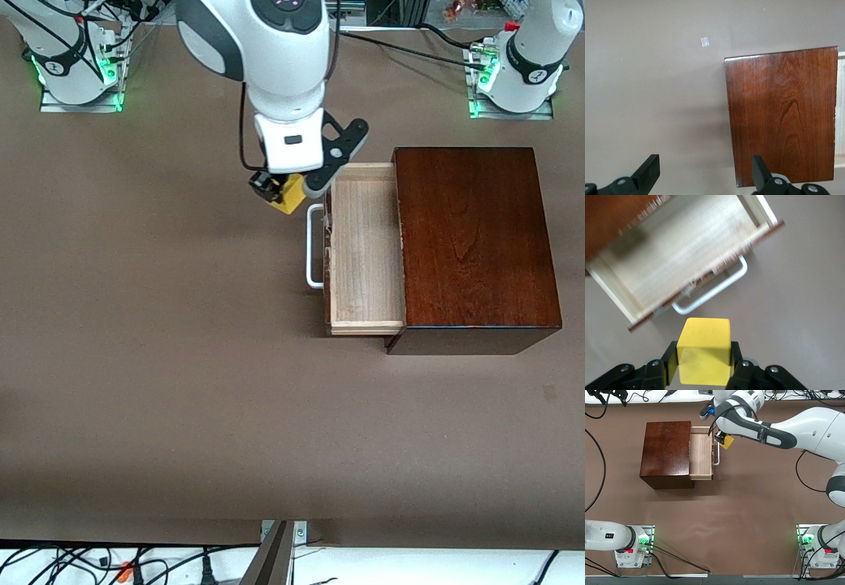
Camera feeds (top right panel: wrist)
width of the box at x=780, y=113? 25.3 cm
